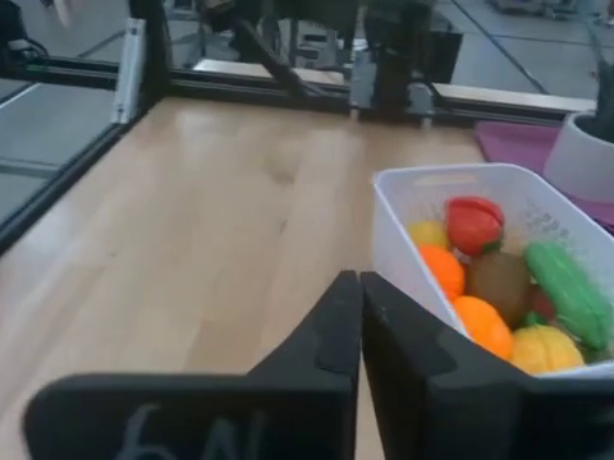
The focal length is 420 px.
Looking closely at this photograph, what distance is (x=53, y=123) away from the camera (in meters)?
2.192

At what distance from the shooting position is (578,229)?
0.307m

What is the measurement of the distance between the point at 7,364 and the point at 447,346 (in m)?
0.314

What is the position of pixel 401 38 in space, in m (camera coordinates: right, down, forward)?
(0.127, -0.258, 0.556)

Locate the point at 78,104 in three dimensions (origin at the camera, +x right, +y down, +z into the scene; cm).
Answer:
(-132.3, -73.1, 241.5)

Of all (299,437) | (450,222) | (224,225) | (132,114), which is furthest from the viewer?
(132,114)

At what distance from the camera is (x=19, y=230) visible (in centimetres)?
38.0

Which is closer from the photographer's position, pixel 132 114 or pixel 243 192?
pixel 243 192

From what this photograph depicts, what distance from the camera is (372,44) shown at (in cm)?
57.2

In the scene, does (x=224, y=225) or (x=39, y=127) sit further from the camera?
(x=39, y=127)

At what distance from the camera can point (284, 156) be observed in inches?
20.35

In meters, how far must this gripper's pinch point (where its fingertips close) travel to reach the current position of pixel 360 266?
0.268

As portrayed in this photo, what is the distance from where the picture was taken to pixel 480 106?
0.641 meters

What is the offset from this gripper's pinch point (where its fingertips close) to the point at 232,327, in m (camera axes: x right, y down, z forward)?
(-0.068, 0.055, 0.205)

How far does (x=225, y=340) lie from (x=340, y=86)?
0.486 metres

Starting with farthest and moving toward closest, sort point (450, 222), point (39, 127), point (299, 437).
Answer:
point (39, 127), point (450, 222), point (299, 437)

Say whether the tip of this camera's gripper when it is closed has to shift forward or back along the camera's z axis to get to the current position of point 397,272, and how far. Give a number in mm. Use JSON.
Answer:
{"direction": "forward", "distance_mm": 194}

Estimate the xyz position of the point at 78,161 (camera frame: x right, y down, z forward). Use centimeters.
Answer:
(-25.8, -7.7, 47.1)

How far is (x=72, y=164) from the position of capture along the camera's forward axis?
467 mm

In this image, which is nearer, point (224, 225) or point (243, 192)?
point (224, 225)

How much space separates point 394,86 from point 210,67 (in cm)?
30.8

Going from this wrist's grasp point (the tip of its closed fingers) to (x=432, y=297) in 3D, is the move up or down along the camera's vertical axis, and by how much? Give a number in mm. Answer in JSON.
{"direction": "down", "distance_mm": 21}

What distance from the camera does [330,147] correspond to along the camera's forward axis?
1.782 feet

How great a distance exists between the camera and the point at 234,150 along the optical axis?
0.523 meters

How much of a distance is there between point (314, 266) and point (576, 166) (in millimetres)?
333

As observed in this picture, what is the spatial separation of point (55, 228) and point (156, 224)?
90 millimetres

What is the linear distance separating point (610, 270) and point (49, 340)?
15.54 inches
